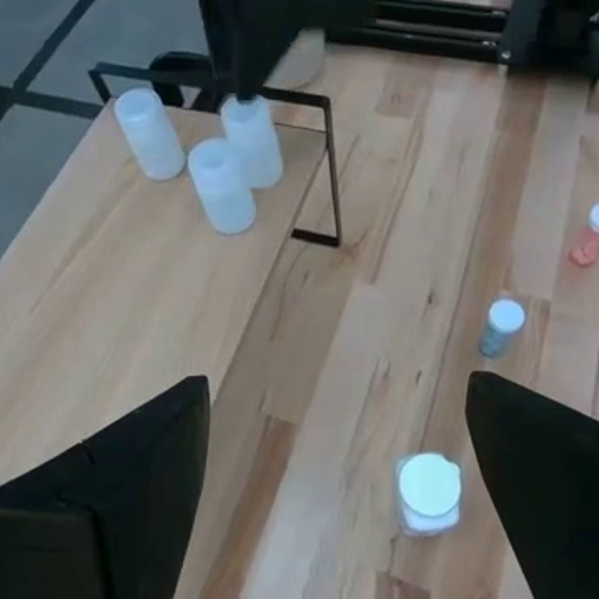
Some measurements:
If crop_x is updated from the chunky white bottle @ (222, 188)'s center x to the round white cap @ (428, 480)'s center x, does the crop move toward the right or left?
Options: right | left

right

Which is horizontally closer to the left edge of the image, the chunky white bottle @ (222, 188) or the round white cap @ (428, 480)?
Options: the chunky white bottle | the round white cap

the chunky white bottle

